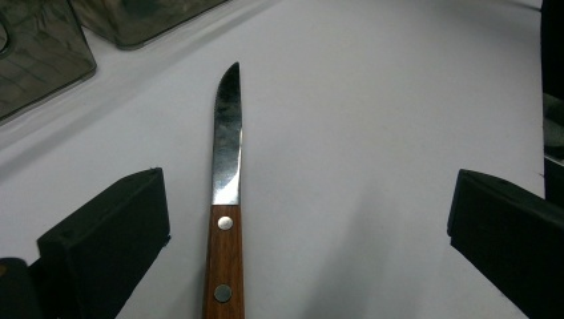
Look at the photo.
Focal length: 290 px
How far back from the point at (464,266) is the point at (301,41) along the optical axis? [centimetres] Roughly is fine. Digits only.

10

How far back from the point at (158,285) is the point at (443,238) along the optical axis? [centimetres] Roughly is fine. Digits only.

3

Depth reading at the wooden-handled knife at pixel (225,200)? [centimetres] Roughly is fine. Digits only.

13

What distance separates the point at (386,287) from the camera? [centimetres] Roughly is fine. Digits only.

12

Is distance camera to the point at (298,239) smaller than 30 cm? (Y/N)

Y

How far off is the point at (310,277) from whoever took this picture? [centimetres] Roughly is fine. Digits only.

12

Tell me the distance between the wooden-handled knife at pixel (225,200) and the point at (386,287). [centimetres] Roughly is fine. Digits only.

8

